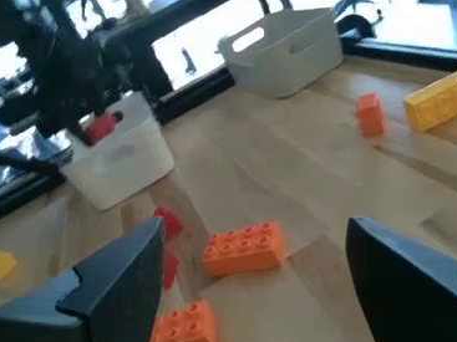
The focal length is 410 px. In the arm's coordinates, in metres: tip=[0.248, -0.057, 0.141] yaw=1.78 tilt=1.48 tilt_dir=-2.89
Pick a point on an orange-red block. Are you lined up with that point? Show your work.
Orange-red block: pixel (367, 111)
Going straight down, the gripper lands: below the picture
Gap right in the picture ≈ 0.096 m
Gap up in the picture ≈ 0.298 m
Picture right, in the arm's axes = (cos(yaw), sin(yaw)) = (cos(1.78), sin(1.78)) = (-0.208, 0.978)
Picture up, in the arm's axes = (-sin(yaw), cos(yaw)) = (-0.978, -0.208)
Move = gap right × picture right + gap up × picture up = 0.096 × (-0.208, 0.978) + 0.298 × (-0.978, -0.208) = (-0.311, 0.032) m
Target = tip + move = (0.248, -0.057) + (-0.311, 0.032) = (-0.063, -0.025) m
Distance to move = √((-0.311)² + 0.032²) = 0.313 m
Lined up (within 0.02 m)? 0.313 ≥ 0.02, so no
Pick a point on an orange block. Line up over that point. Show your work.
Orange block: pixel (184, 330)
Going straight down, the gripper lands: below the picture
Gap right in the picture ≈ -0.101 m
Gap up in the picture ≈ 0.111 m
Picture right, in the arm's axes = (cos(yaw), sin(yaw)) = (cos(1.78), sin(1.78)) = (-0.208, 0.978)
Picture up, in the arm's axes = (-sin(yaw), cos(yaw)) = (-0.978, -0.208)
Move = gap right × picture right + gap up × picture up = -0.101 × (-0.208, 0.978) + 0.111 × (-0.978, -0.208) = (-0.088, -0.122) m
Target = tip + move = (0.248, -0.057) + (-0.088, -0.122) = (0.160, -0.179) m
Distance to move = √((-0.088)² + (-0.122)²) = 0.150 m
Already lined up (within 0.02 m)? 0.150 ≥ 0.02, so no
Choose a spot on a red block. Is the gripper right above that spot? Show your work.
Red block: pixel (173, 226)
Going straight down, the gripper lands: below the picture
Gap right in the picture ≈ -0.130 m
Gap up in the picture ≈ 0.259 m
Picture right, in the arm's axes = (cos(yaw), sin(yaw)) = (cos(1.78), sin(1.78)) = (-0.208, 0.978)
Picture up, in the arm's axes = (-sin(yaw), cos(yaw)) = (-0.978, -0.208)
Move = gap right × picture right + gap up × picture up = -0.130 × (-0.208, 0.978) + 0.259 × (-0.978, -0.208) = (-0.226, -0.181) m
Target = tip + move = (0.248, -0.057) + (-0.226, -0.181) = (0.022, -0.238) m
Distance to move = √((-0.226)² + (-0.181)²) = 0.290 m
Lined up (within 0.02 m)? 0.290 ≥ 0.02, so no
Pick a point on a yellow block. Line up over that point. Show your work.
Yellow block: pixel (451, 96)
Going straight down, the gripper lands: below the picture
Gap right in the picture ≈ 0.164 m
Gap up in the picture ≈ 0.269 m
Picture right, in the arm's axes = (cos(yaw), sin(yaw)) = (cos(1.78), sin(1.78)) = (-0.208, 0.978)
Picture up, in the arm's axes = (-sin(yaw), cos(yaw)) = (-0.978, -0.208)
Move = gap right × picture right + gap up × picture up = 0.164 × (-0.208, 0.978) + 0.269 × (-0.978, -0.208) = (-0.297, 0.104) m
Target = tip + move = (0.248, -0.057) + (-0.297, 0.104) = (-0.049, 0.047) m
Distance to move = √((-0.297)² + 0.104²) = 0.315 m
Already lined up (within 0.02 m)? 0.315 ≥ 0.02, so no
